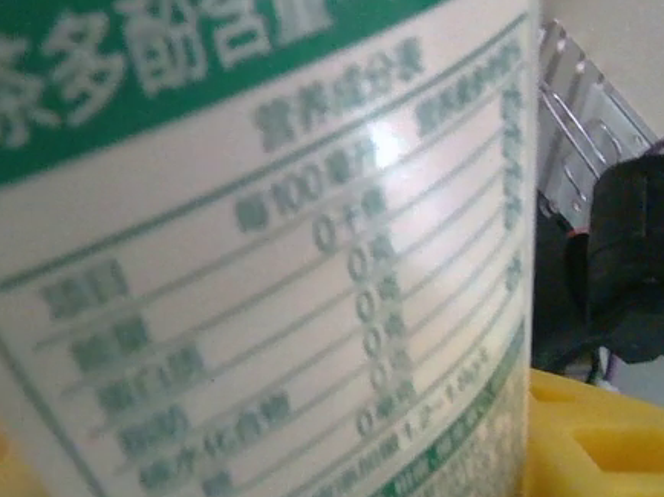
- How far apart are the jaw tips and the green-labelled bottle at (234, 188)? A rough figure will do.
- My estimate: 6 centimeters.
